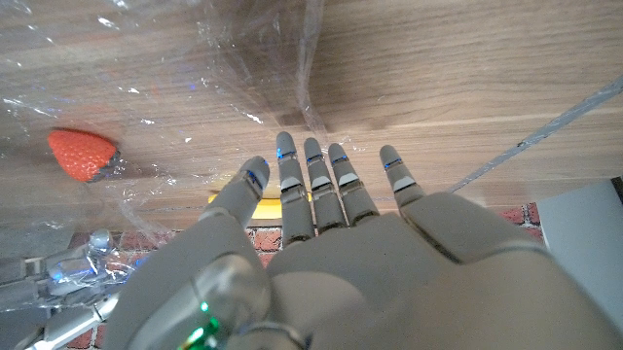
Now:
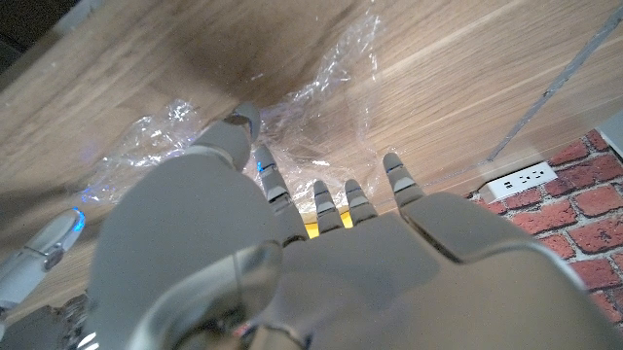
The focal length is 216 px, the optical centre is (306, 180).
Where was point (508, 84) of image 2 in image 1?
[493, 113]
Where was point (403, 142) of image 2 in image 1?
[363, 137]
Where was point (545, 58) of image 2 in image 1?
[540, 98]
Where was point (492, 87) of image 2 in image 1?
[475, 109]
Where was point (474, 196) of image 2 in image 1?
hidden
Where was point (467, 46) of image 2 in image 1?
[471, 25]
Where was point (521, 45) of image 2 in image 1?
[527, 62]
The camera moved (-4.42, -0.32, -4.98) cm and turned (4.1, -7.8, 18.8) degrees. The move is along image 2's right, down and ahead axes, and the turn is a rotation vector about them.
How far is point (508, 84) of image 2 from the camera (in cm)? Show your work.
Match in image 1: (493, 113)
Lens distortion: small, but non-square pixels can throw off triangulation
Depth by eye ≈ 21.5 cm
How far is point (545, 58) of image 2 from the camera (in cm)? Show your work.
Match in image 1: (540, 98)
Lens distortion: small, but non-square pixels can throw off triangulation
Depth by eye ≈ 19.8 cm
